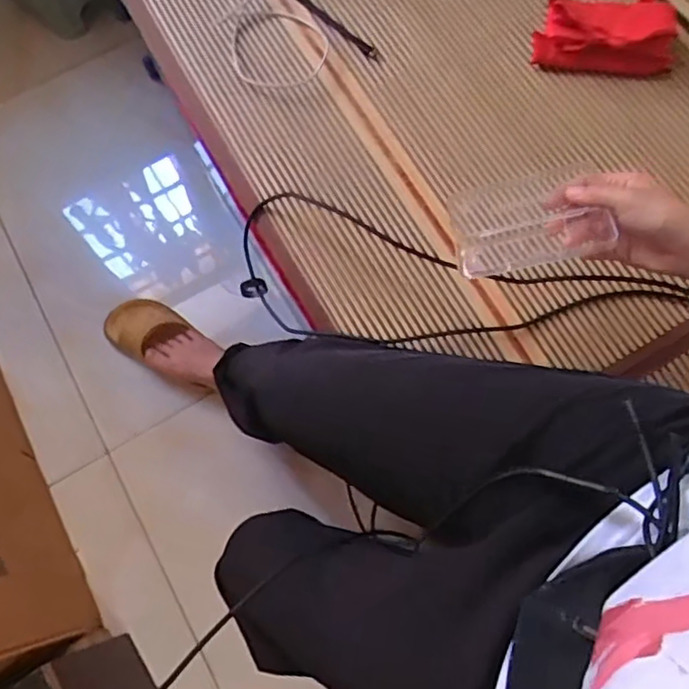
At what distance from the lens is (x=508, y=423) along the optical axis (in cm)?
50.6

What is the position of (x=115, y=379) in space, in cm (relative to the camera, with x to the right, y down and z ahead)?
(-42.0, 6.4, 114.8)

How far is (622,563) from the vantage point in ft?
1.47

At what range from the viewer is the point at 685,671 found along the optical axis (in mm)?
253

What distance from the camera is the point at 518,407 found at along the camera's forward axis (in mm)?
509

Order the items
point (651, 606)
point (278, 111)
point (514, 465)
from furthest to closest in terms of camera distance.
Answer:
point (278, 111)
point (514, 465)
point (651, 606)

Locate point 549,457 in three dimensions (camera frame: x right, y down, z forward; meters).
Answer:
(0.161, 0.089, 0.487)

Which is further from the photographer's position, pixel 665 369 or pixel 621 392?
pixel 665 369

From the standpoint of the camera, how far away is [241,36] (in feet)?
2.54

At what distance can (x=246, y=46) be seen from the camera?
0.77m

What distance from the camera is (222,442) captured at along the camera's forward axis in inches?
41.93

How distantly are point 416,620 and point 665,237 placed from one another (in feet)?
1.24

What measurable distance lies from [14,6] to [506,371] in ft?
5.11

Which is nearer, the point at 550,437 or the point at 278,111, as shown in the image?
the point at 550,437

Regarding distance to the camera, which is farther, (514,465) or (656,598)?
(514,465)

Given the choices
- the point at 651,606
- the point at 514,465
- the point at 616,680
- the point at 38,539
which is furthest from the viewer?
the point at 38,539

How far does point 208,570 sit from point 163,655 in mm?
133

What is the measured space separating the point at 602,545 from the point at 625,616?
172mm

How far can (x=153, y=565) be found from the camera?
1.00m

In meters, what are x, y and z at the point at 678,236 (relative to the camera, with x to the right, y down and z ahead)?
(0.266, -0.086, 0.488)

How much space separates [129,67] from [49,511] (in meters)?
1.03

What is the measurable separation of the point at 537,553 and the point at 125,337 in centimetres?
87.0

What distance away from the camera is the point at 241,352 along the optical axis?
983mm
